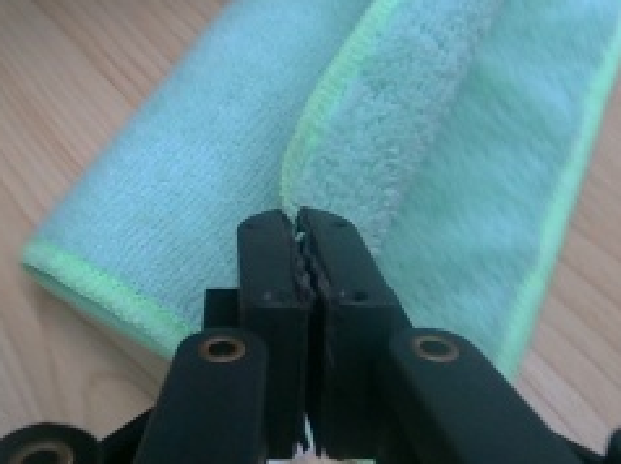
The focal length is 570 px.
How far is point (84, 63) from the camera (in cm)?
20.1
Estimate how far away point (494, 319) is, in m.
0.153
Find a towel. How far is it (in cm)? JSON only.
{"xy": [382, 97], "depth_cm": 15.6}
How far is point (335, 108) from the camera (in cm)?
14.7
